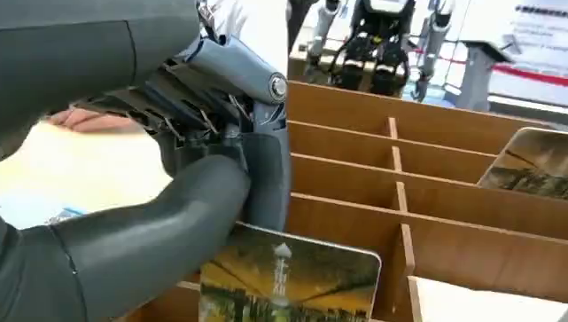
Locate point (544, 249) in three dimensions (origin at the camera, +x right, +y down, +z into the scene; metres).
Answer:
(0.102, 0.035, 0.155)

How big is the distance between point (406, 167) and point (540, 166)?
5.4 centimetres

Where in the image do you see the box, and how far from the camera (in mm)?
(441, 178), 174 mm

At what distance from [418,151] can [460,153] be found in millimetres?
19

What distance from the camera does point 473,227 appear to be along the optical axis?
15.7cm

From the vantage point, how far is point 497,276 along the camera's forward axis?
16.2 cm

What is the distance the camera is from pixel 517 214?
0.560 feet

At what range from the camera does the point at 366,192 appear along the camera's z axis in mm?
179

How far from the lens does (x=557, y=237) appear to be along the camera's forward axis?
17.1cm

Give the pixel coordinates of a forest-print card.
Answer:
[287, 310]

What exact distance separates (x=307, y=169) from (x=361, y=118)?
0.174ft

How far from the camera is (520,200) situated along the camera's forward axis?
169 millimetres

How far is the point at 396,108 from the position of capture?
209 millimetres

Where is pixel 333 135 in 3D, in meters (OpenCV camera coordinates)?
(0.025, -0.013, 0.195)

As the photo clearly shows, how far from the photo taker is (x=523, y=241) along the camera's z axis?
0.156 metres

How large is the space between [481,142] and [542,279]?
7.4 cm
